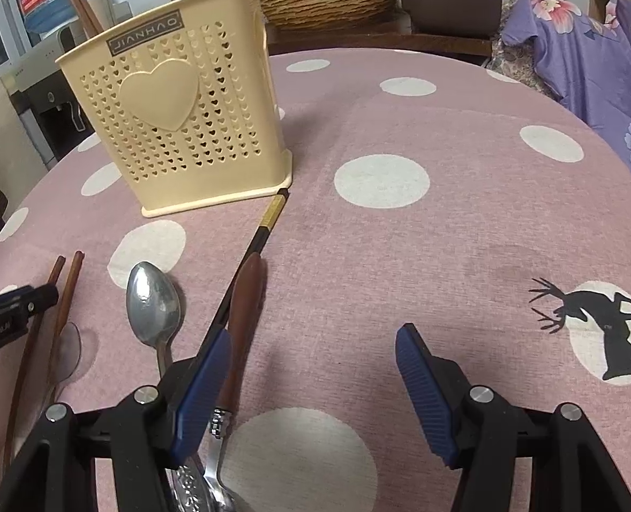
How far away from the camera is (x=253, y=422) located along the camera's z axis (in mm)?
137

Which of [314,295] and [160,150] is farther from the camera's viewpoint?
[160,150]

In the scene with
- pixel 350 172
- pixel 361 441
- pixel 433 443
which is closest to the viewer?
pixel 433 443

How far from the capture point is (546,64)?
46.4 centimetres

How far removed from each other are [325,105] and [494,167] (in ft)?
0.66

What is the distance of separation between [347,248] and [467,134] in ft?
0.58

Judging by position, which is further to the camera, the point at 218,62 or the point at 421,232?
the point at 421,232

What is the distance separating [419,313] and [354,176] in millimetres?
125

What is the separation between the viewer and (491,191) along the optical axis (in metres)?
0.21

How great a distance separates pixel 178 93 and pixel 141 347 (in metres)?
0.16

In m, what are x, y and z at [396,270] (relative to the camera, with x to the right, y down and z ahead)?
(0.046, 0.008, 0.183)

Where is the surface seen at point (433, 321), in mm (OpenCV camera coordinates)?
(60, 34, 158)

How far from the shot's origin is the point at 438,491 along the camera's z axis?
104 millimetres

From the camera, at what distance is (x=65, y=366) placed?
0.543 feet

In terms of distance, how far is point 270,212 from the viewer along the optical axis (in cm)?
22.5

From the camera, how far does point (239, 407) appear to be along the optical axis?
0.14 metres

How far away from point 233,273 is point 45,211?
324mm

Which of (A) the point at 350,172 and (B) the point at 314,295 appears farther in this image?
(A) the point at 350,172

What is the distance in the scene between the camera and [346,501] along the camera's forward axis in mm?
108

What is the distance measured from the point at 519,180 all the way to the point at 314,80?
31.1 centimetres

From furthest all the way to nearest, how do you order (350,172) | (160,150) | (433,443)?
(350,172) → (160,150) → (433,443)

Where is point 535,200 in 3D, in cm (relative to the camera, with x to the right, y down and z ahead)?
(16.2, -4.0, 20.1)

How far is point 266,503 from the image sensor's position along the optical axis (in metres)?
0.11
